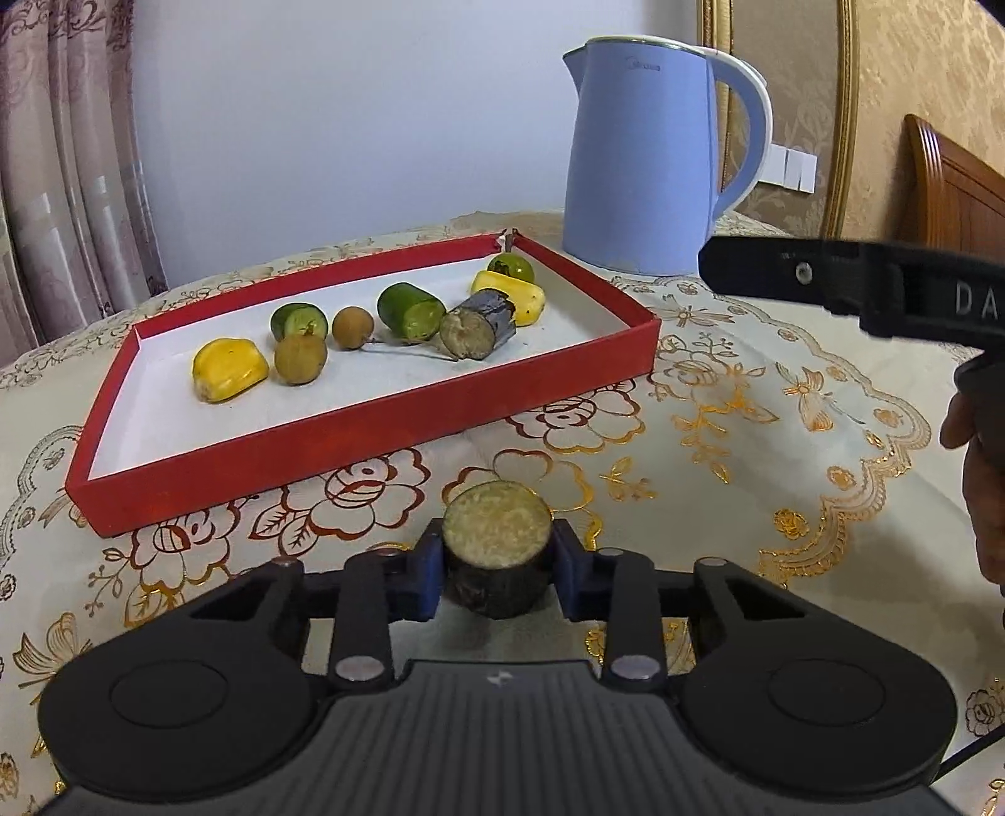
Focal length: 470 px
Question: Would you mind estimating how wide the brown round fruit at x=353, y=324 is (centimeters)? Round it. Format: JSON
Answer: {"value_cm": 3}

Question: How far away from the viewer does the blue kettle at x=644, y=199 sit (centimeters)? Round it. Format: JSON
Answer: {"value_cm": 37}

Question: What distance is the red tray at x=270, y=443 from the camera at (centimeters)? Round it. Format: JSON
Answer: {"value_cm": 17}

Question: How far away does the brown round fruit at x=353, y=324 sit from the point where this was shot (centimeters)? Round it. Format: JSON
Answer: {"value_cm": 27}

